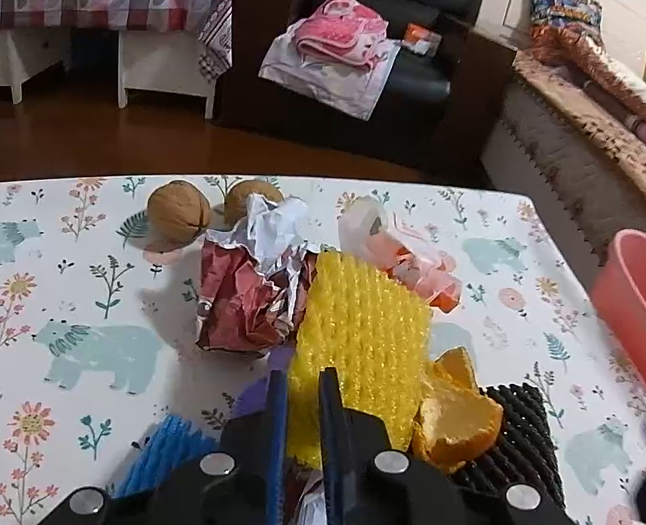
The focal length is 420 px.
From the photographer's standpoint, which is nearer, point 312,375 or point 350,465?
point 350,465

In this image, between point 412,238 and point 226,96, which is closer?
point 412,238

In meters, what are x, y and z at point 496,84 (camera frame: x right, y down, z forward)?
(0.566, -0.579, 1.217)

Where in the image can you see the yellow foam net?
(362, 340)

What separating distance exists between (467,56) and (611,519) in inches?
51.56

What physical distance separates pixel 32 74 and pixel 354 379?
76.93 inches

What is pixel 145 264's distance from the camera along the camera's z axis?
22.3 centimetres

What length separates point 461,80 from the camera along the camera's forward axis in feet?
3.992

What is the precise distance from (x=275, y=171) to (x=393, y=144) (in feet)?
1.344

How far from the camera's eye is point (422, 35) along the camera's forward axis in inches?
55.33

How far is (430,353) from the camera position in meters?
0.226

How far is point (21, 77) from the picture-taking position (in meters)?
1.304

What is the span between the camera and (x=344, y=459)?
0.080 meters

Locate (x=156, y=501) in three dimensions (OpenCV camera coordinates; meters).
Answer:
(-0.031, 0.045, 0.066)

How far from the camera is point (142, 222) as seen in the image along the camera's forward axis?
244 mm

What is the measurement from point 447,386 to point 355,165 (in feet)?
4.153

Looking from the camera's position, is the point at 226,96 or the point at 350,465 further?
the point at 226,96

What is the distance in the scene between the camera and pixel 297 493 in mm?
133
